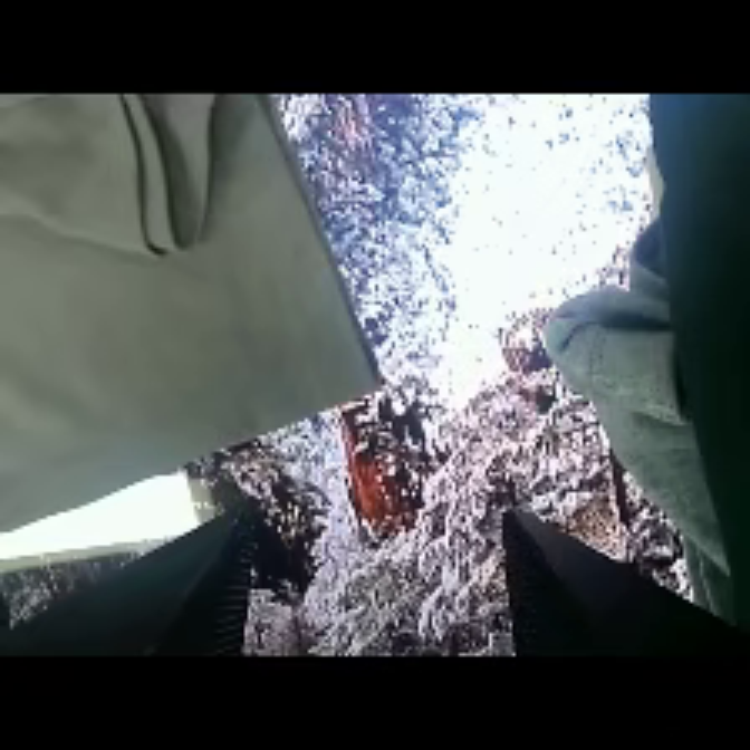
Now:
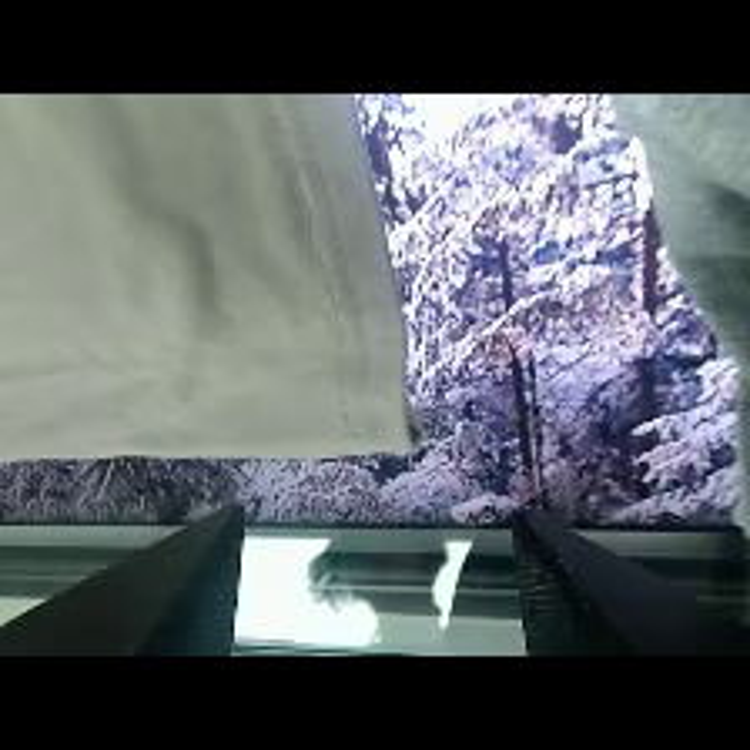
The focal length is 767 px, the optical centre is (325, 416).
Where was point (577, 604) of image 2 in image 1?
on the gripper
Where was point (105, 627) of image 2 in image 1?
on the gripper
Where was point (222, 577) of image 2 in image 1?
on the gripper
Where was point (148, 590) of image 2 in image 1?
on the gripper
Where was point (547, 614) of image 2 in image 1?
on the gripper
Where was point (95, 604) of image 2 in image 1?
on the gripper
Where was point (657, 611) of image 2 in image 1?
on the gripper
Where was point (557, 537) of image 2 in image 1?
on the gripper
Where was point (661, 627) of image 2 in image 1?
on the gripper
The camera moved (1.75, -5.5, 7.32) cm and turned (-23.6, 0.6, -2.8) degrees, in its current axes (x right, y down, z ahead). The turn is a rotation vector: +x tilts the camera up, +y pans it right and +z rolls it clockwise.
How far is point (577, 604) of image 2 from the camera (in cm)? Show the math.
Same point in image 1: it moves with the camera, so can't triangulate
Estimated depth ≈ 12.8 cm
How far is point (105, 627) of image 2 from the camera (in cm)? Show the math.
Same point in image 1: it moves with the camera, so can't triangulate
Estimated depth ≈ 10.6 cm
